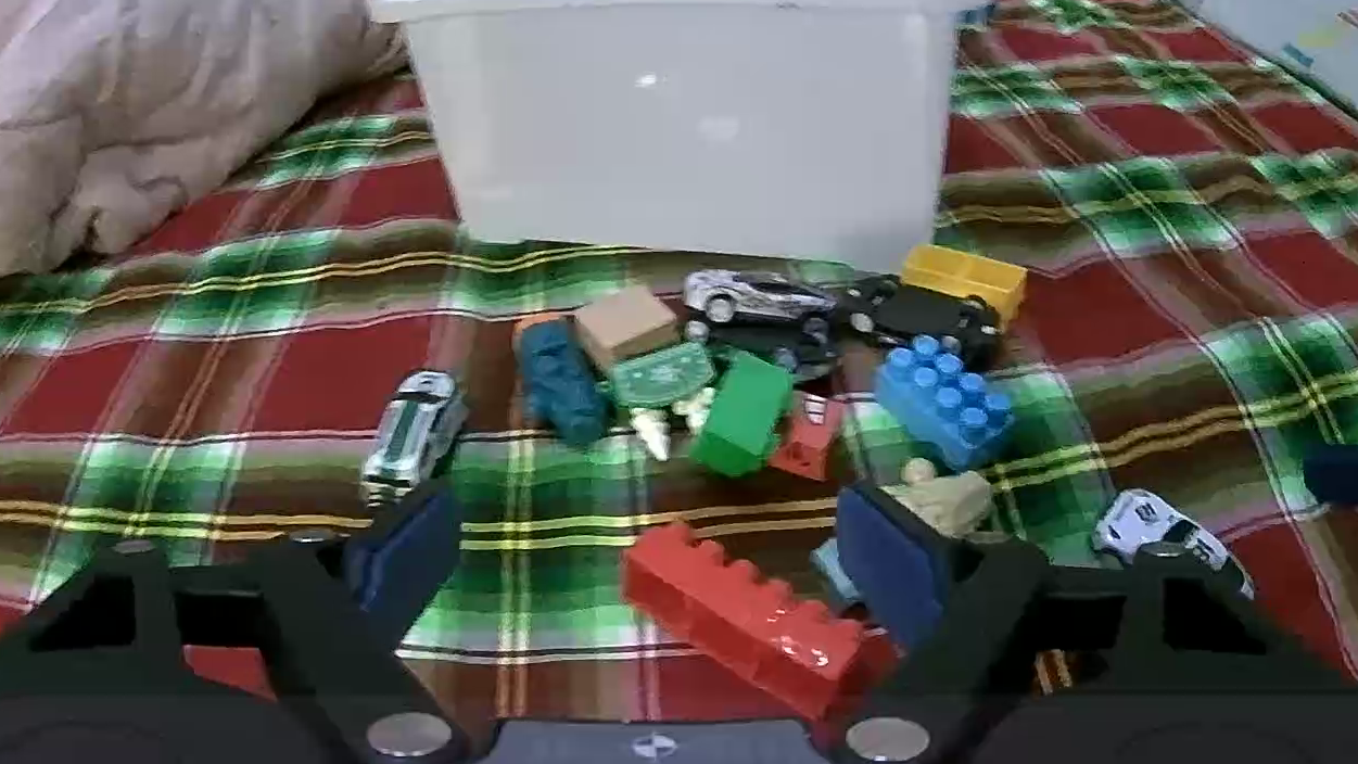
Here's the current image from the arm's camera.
Which would a lidar pulse from the camera bounce back from sooner: the long red brick at (745, 611) or the yellow brick at (967, 280)?
A. the long red brick B. the yellow brick
A
Sweeping the blue brick at (946, 405) closer to the green brick at (739, 416): fingers go on which side of the blue brick at (946, 405), left or right, in the camera view?
A. left B. right
B
After turning this image 90 degrees to the left, is the yellow brick at (967, 280) in the bottom or top half?
A. top B. bottom
A
To move the view from the yellow brick at (967, 280) over to the green brick at (739, 416), should the camera pan right or left?
A. right B. left
B
